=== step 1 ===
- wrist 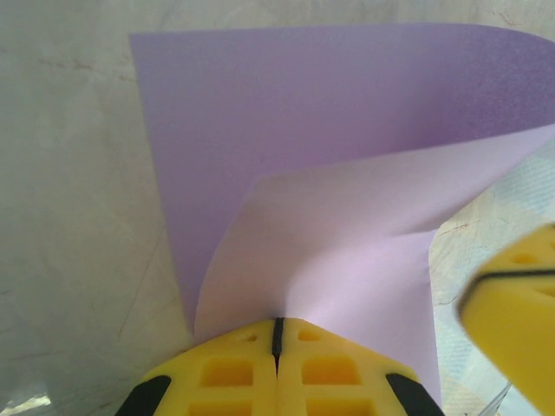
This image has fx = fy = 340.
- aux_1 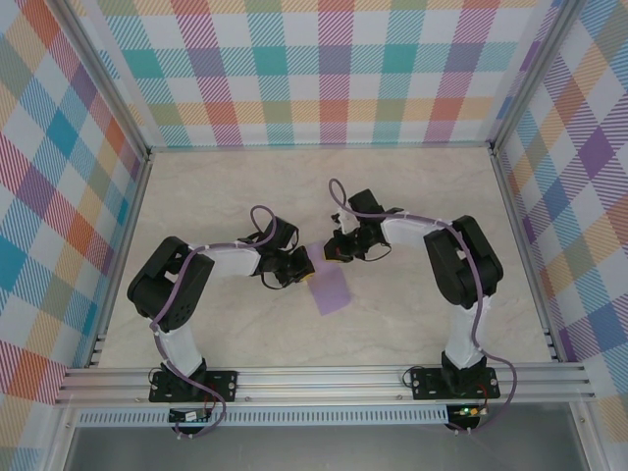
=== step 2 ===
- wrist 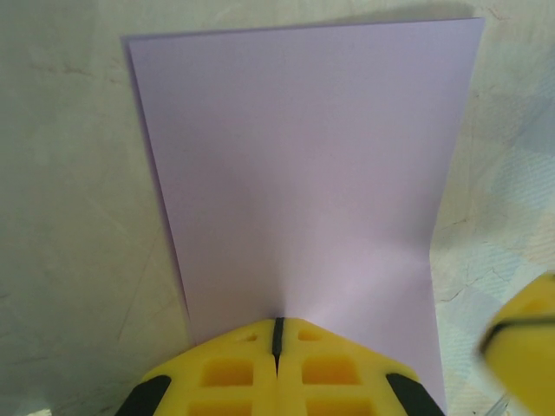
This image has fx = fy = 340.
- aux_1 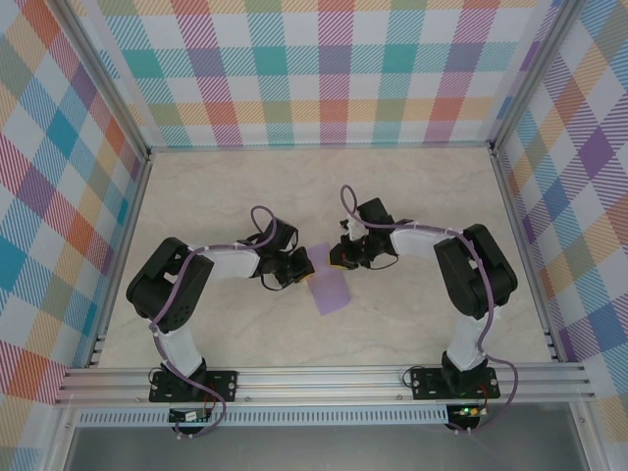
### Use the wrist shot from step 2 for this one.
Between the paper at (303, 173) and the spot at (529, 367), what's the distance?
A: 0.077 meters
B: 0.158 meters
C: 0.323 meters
A: 0.077 meters

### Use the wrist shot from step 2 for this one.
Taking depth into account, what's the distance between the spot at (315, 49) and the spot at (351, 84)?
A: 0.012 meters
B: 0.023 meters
A: 0.012 meters

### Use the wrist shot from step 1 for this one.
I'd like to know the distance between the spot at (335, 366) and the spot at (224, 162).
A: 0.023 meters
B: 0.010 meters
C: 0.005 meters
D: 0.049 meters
D: 0.049 meters

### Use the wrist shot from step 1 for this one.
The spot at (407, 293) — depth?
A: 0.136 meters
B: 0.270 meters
A: 0.136 meters

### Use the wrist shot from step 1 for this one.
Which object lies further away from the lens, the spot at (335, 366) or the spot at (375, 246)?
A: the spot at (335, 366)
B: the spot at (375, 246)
B: the spot at (375, 246)

